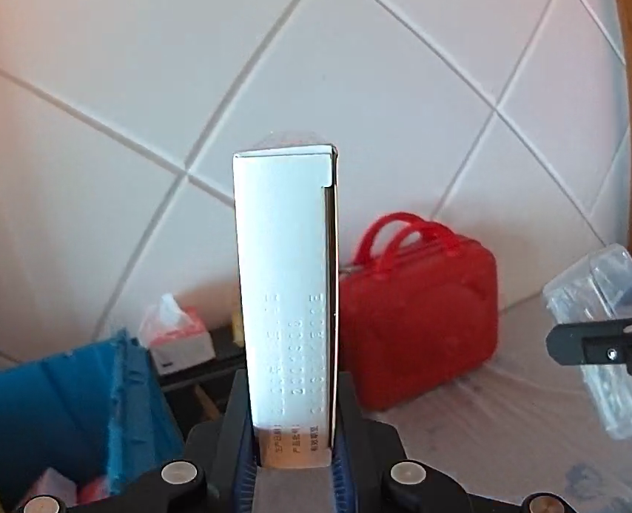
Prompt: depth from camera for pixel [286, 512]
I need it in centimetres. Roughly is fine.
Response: about 56 cm

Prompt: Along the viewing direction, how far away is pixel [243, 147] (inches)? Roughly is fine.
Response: about 27 in

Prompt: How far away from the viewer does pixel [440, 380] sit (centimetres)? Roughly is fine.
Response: about 75 cm

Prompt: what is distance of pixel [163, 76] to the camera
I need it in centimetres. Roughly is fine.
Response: about 61 cm

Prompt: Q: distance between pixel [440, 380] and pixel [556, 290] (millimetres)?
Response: about 576 mm

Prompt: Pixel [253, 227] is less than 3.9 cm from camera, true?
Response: no

